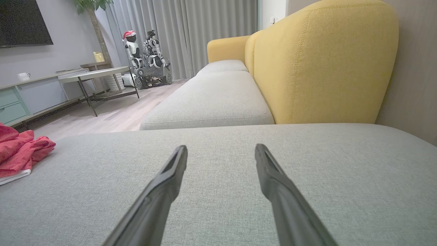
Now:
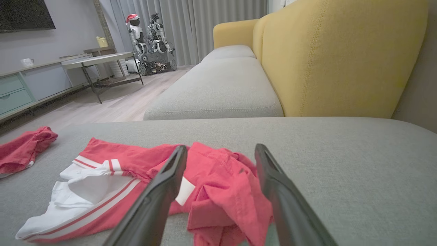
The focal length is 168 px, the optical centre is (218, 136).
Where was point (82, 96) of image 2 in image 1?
[78, 110]
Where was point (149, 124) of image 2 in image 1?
[145, 134]
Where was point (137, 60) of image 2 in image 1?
[133, 74]
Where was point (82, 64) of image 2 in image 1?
[78, 78]
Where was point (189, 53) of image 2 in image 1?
[185, 67]
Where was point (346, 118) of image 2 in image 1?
[331, 124]
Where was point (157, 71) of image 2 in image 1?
[152, 84]
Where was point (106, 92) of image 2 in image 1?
[102, 105]
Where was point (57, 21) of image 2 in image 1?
[54, 37]
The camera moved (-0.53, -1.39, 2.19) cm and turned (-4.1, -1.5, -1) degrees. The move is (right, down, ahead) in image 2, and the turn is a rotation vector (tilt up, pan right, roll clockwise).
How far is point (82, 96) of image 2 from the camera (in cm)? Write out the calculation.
In image 1: (78, 110)
Lens distortion: small
Without the rotation = (78, 110) rotated by (4.1, 1.5, 1) degrees = (84, 96)
Parallax in x = 84 - 82 = 2 px, too small to triangulate
Estimated depth ≈ 231.5 cm
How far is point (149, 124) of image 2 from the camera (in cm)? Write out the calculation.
In image 1: (145, 134)
Lens distortion: small
Without the rotation = (145, 134) rotated by (4.1, 1.5, 1) degrees = (150, 121)
Parallax in y = 121 - 124 = -3 px, too small to triangulate
Estimated depth ≈ 47.4 cm
